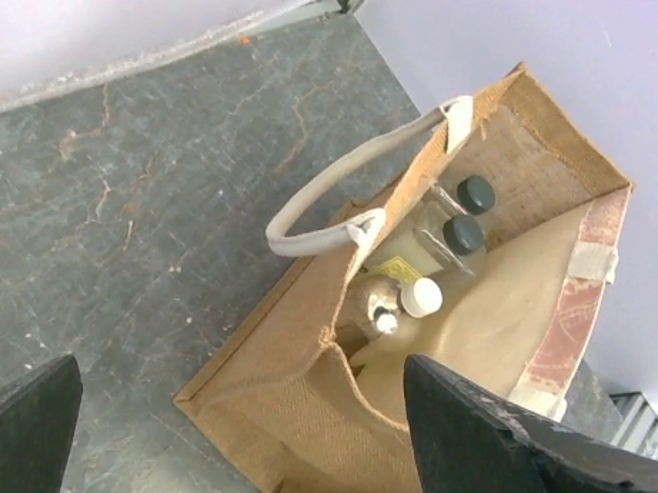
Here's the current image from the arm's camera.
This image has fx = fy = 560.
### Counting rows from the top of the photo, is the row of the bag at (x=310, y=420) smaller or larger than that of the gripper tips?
larger

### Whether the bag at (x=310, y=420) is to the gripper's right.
yes

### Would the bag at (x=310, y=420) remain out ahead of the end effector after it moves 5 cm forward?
yes

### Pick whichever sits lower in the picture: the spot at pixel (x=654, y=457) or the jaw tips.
the spot at pixel (x=654, y=457)

